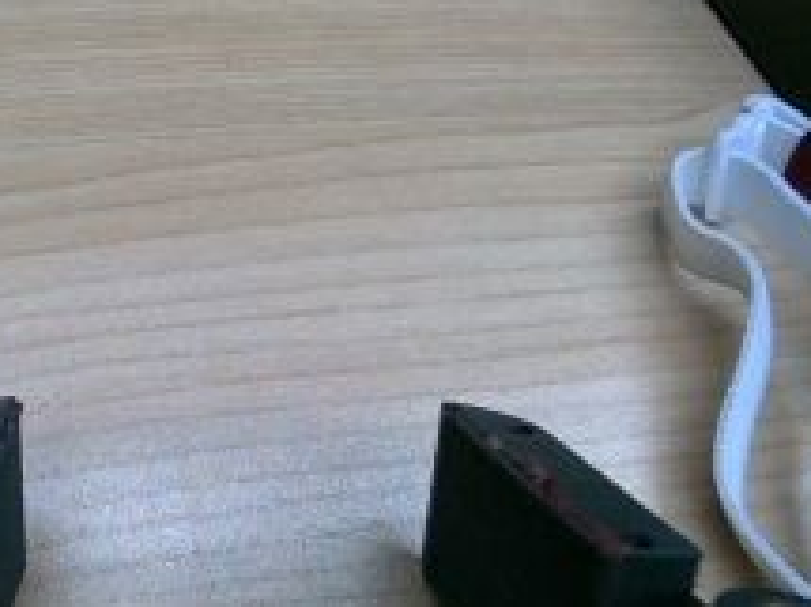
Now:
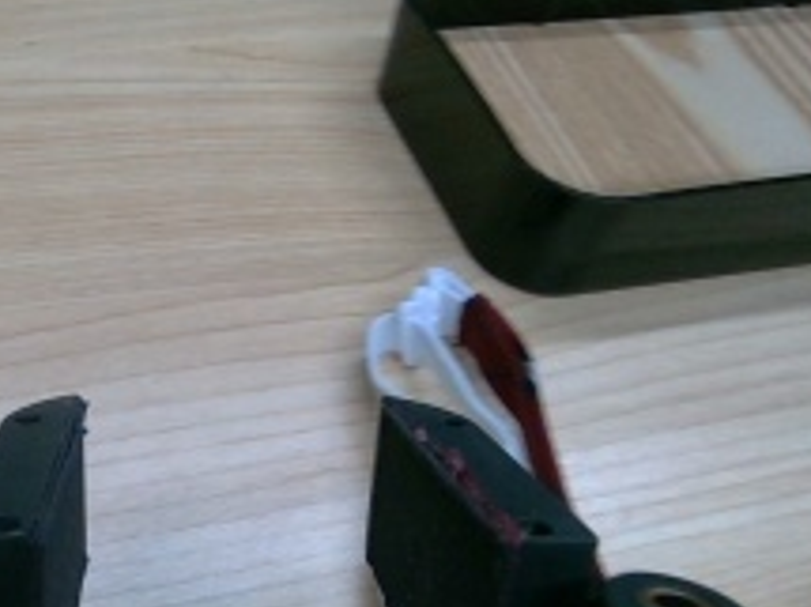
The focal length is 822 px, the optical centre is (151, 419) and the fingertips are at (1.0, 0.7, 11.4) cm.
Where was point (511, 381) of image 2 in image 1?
out of view
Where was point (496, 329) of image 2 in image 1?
out of view
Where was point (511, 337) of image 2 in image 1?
out of view
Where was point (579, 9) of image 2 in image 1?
out of view
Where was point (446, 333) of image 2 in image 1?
[770, 179]
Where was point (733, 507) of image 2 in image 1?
out of view
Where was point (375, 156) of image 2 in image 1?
out of view
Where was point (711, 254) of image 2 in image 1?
out of view
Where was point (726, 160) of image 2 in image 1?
out of view
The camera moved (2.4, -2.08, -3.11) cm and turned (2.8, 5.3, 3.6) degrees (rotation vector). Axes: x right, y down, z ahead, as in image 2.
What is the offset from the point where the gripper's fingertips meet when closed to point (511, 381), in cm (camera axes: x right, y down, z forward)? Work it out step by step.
In image 1: out of view, so can't triangulate
Estimated depth: about 16.3 cm
Right of the camera = (x - centre x) * depth / focal length = (511 - 151) * 16.3 / 822 = 7.1 cm
Down from the camera = (y - centre y) * depth / focal length = (381 - 419) * 16.3 / 822 = -0.8 cm
Offset = (right, down, depth) - fingertips = (7.1, -0.8, 16.3) - (1.0, 0.7, 11.4) = (6.1, -1.5, 4.9) cm
Between the fingers? no
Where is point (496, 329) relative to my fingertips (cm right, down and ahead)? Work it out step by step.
In image 1: out of view, so can't triangulate
Estimated depth: about 16.8 cm
Right of the camera = (x - centre x) * depth / focal length = (496 - 151) * 16.8 / 822 = 7.1 cm
Down from the camera = (y - centre y) * depth / focal length = (329 - 419) * 16.8 / 822 = -1.8 cm
Offset = (right, down, depth) - fingertips = (7.1, -1.8, 16.8) - (1.0, 0.7, 11.4) = (6.1, -2.5, 5.4) cm
Between the fingers? no
